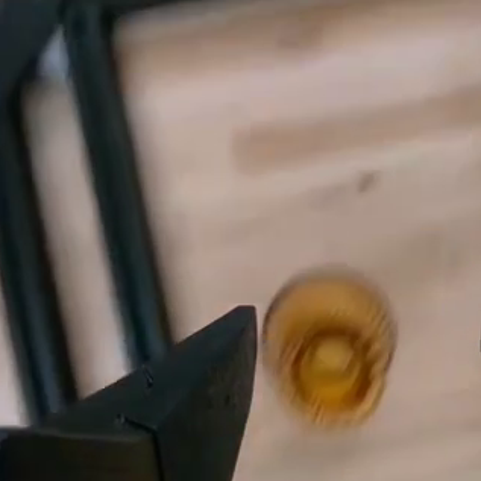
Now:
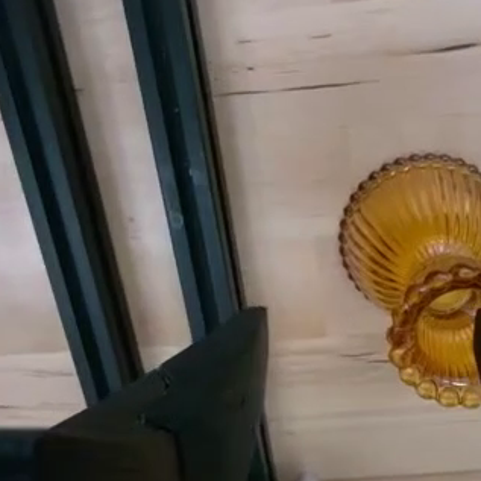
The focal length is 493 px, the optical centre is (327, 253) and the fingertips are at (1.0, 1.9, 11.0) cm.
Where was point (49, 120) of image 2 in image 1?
[31, 281]
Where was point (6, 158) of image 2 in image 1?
out of view
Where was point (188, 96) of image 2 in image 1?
[139, 246]
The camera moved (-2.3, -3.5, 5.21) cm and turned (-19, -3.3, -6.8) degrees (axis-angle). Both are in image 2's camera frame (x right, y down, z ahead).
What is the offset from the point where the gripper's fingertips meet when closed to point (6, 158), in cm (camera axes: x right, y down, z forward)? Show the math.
In image 1: out of view, so can't triangulate
Depth ≈ 20.0 cm
Right of the camera = (x − centre x) × depth ÷ focal length = (6 − 327) × 20.0 ÷ 493 = -13.0 cm
Down from the camera = (y − centre y) × depth ÷ focal length = (158 − 253) × 20.0 ÷ 493 = -3.9 cm
From the fingertips = (right, down, depth) − fingertips = (-13.0, -3.9, 20.0) − (1.0, 1.9, 11.0) = (-14.0, -5.8, 9.0) cm
Would closing now pinch that exact spot? no
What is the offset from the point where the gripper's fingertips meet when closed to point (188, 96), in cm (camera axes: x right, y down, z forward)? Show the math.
In image 1: (139, 246)
Lens distortion: small
With the camera's turn undone = (139, 246) rotated by (19, 3.3, 6.8) degrees = (172, 55)
Parallax in y = 55 − 96 = -41 px
Pixels from centre = 55 − 253 = -198 px
Depth = (focal length × move down − pixels from centre × move ahead) ÷ parallax = (493 × (-3.5) − (-198) × 5.21) ÷ (-41) = (-1725.5 − (-1031.58)) ÷ (-41) = -693.92 ÷ (-41) = 16.9 cm
Right of the camera = (x − centre x) × depth ÷ focal length = (188 − 327) × 16.9 ÷ 493 = -4.8 cm
Down from the camera = (y − centre y) × depth ÷ focal length = (96 − 253) × 16.9 ÷ 493 = -5.4 cm
From the fingertips = (right, down, depth) − fingertips = (-4.8, -5.4, 16.9) − (1.0, 1.9, 11.0) = (-5.8, -7.3, 5.9) cm
Would closing now pinch that exact spot? no
